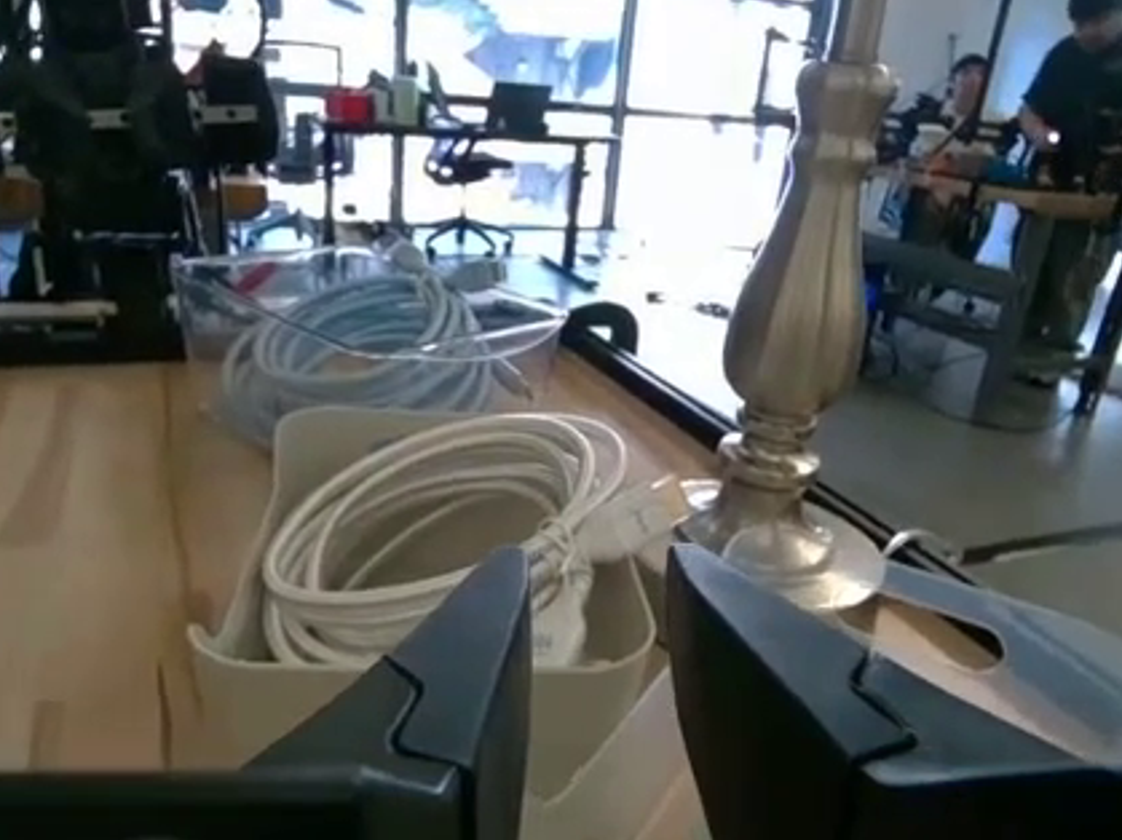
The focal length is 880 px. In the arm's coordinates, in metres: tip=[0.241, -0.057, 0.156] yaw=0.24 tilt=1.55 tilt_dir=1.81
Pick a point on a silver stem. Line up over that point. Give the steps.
Silver stem: pixel (807, 287)
Spot straight below the gripper: below the image
Error right in the image ≈ 0.103 m
Error up in the image ≈ 0.268 m
Image right, in the arm's axes = (cos(yaw), sin(yaw)) = (cos(0.24), sin(0.24)) = (0.971, 0.238)
Image up, in the arm's axes = (-sin(yaw), cos(yaw)) = (-0.238, 0.971)
Move = error right * image right + error up * image up = 0.103 * (0.971, 0.238) + 0.268 * (-0.238, 0.971) = (0.036, 0.285) m
Target = tip + move = (0.241, -0.057) + (0.036, 0.285) = (0.277, 0.228) m
Length of the move = sqrt(0.036^2 + 0.285^2) = 0.287 m
Lined up to begin with (within 0.02 m)? 0.287 >= 0.02, so no
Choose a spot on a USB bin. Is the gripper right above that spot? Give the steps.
USB bin: pixel (1021, 670)
Spot straight below the gripper: below the image
Error right in the image ≈ 0.163 m
Error up in the image ≈ 0.157 m
Image right, in the arm's axes = (cos(yaw), sin(yaw)) = (cos(0.24), sin(0.24)) = (0.971, 0.238)
Image up, in the arm's axes = (-sin(yaw), cos(yaw)) = (-0.238, 0.971)
Move = error right * image right + error up * image up = 0.163 * (0.971, 0.238) + 0.157 * (-0.238, 0.971) = (0.121, 0.191) m
Target = tip + move = (0.241, -0.057) + (0.121, 0.191) = (0.362, 0.134) m
Length of the move = sqrt(0.121^2 + 0.191^2) = 0.226 m
Lined up (within 0.02 m)? 0.226 >= 0.02, so no
